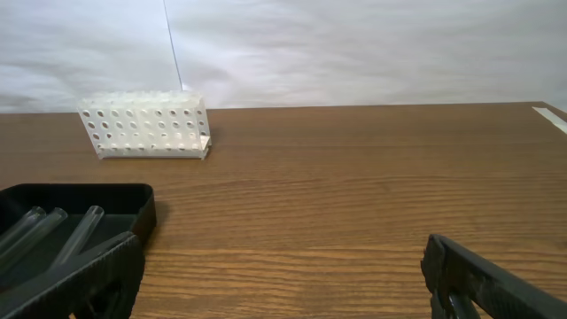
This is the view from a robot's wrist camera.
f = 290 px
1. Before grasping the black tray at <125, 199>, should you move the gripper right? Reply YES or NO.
NO
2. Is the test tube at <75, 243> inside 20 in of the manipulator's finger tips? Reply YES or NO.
YES
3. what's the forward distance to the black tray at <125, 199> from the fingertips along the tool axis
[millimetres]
approx. 201 mm
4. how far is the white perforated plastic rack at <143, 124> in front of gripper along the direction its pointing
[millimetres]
approx. 340 mm
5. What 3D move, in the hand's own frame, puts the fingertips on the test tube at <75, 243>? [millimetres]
230 mm to the left, then 154 mm down, then 158 mm forward
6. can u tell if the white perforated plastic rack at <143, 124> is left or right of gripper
left
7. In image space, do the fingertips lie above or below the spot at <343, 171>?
below
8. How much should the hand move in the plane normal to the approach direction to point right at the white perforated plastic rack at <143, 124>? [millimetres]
220 mm to the left, then 85 mm down
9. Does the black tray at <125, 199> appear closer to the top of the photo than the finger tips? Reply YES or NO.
YES
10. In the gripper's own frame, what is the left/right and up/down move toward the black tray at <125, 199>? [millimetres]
188 mm to the left, then 126 mm down
